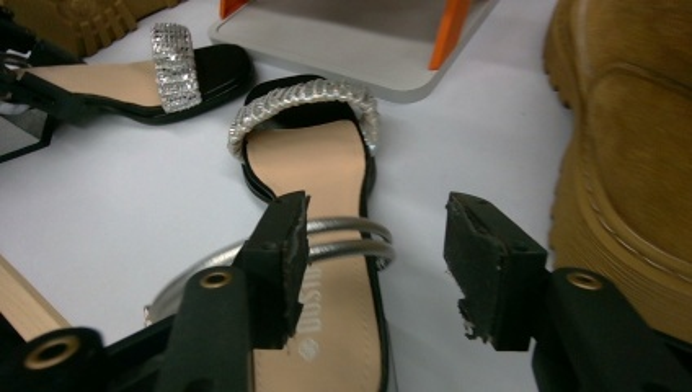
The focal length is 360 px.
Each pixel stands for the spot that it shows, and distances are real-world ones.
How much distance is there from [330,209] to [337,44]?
17.6 cm

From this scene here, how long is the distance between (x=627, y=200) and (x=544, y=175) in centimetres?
8.1

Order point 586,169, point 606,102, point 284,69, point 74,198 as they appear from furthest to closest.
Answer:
point 284,69, point 74,198, point 586,169, point 606,102

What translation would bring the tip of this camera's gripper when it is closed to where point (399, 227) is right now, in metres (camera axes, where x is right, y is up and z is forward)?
(0.022, -0.012, 0.092)

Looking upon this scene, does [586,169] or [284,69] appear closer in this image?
[586,169]

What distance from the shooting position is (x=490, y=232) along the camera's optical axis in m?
0.078

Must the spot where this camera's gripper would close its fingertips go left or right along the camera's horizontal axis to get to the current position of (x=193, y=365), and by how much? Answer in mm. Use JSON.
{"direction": "left", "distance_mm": 30}

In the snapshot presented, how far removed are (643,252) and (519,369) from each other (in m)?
0.069

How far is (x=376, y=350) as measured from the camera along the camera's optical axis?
0.142 metres

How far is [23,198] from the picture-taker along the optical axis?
267mm

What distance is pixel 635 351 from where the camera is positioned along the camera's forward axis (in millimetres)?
51

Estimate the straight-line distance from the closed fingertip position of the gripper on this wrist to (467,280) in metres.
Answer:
0.037

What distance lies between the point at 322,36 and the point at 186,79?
0.122 m

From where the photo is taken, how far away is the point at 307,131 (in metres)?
0.236

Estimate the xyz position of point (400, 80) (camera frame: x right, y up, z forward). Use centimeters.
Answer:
(4.1, 8.5, 26.2)

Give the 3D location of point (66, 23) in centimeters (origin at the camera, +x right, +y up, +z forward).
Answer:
(-28.3, 17.4, 35.7)

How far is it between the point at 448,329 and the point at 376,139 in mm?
117

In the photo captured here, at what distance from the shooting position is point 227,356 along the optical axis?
50 mm

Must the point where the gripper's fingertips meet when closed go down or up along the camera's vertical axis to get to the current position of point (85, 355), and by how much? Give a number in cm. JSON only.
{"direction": "down", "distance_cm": 1.7}

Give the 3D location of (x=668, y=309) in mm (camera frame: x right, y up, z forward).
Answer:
(120, -42, 131)

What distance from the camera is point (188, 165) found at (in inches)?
10.24

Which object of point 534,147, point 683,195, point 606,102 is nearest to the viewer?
point 683,195

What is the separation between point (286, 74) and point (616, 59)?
235mm

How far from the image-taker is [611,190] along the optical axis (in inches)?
5.46

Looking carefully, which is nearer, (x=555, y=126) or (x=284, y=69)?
(x=555, y=126)

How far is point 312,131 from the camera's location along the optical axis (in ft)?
0.772

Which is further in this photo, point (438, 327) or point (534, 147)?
point (534, 147)
